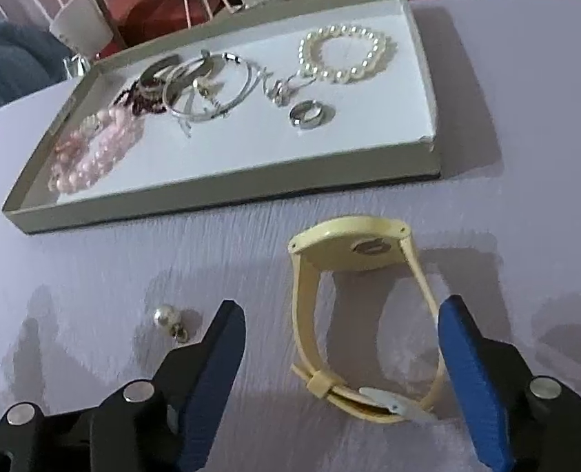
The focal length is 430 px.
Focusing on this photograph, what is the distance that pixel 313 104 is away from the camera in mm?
250

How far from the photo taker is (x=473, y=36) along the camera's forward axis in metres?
0.255

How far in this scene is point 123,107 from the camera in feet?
1.050

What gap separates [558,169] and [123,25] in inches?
29.14

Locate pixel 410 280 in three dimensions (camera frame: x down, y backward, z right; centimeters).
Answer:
(1.9, -17.1, 4.9)

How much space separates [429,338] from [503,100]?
5.77 inches

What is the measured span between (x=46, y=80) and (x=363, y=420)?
4.101 feet

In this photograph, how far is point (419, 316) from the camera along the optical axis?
0.161 meters

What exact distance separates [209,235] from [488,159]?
0.488 feet

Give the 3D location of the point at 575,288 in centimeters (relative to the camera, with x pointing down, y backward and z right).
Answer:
(2.4, -14.3, 11.4)

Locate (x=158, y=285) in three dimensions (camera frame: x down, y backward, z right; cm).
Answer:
(2.6, -21.3, -6.9)

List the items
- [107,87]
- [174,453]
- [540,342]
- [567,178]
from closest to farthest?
[174,453] → [540,342] → [567,178] → [107,87]

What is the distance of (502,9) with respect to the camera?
0.878ft

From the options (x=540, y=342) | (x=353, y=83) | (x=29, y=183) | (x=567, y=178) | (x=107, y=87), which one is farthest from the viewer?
(x=107, y=87)

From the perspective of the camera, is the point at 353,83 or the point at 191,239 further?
the point at 353,83

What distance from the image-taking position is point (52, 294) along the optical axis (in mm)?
236

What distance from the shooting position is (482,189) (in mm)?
184

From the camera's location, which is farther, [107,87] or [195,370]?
[107,87]

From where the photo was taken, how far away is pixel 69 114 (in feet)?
1.092

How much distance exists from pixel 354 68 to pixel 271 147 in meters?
0.076

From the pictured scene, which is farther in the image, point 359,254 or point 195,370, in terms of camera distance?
point 359,254

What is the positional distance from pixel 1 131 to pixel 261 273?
451 millimetres

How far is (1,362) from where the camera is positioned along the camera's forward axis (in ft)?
0.715
